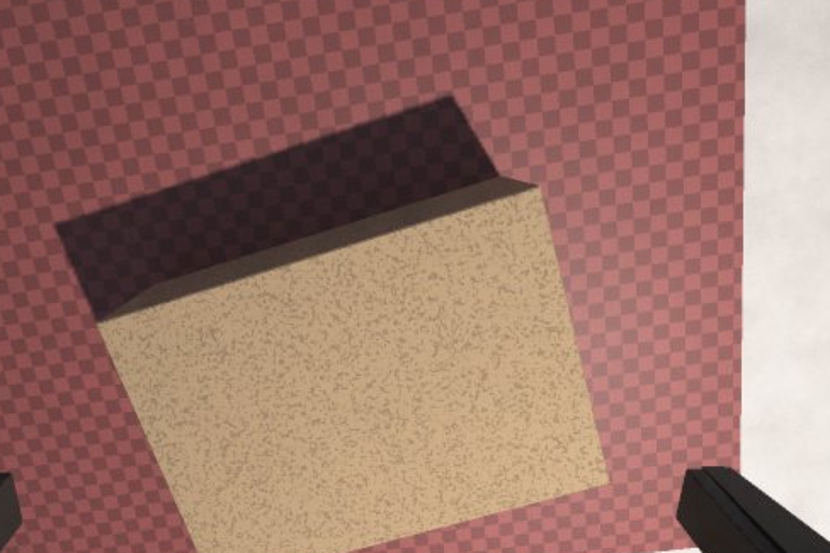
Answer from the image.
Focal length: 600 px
Seen from the gripper's frame, the fingertips reach point (x=443, y=167) by moving 51 mm to the right, 11 mm up and 271 mm forward.
For the fingertips to be even with the box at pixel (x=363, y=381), the arm must advance 184 mm.
The three-part move needed to put the fingertips on point (x=534, y=147) is 101 mm to the right, 22 mm up and 271 mm forward.
Point (x=119, y=256) is located 307 mm from the end effector's fingertips.
Seen from the wrist camera, the box is offset from the fingertips by 5 mm to the right.
